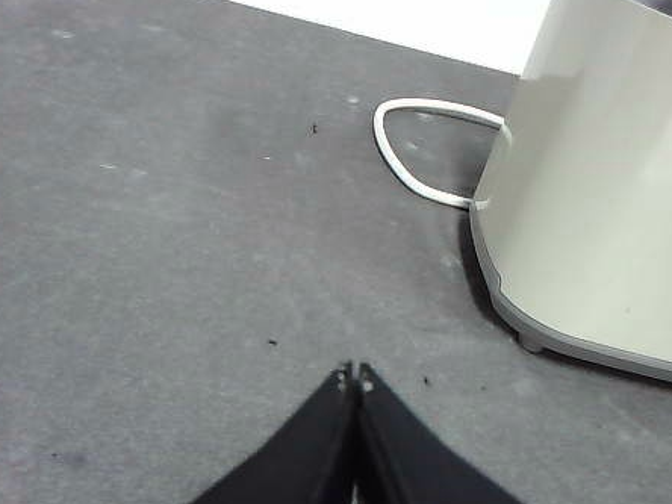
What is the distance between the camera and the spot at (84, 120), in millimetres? approximately 454 mm
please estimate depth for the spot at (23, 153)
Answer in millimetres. approximately 405 mm
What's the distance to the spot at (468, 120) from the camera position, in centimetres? approximately 61.3 cm
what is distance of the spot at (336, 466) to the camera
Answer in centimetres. approximately 9.9 cm
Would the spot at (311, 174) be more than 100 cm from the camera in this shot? nope
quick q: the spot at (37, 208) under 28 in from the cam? yep
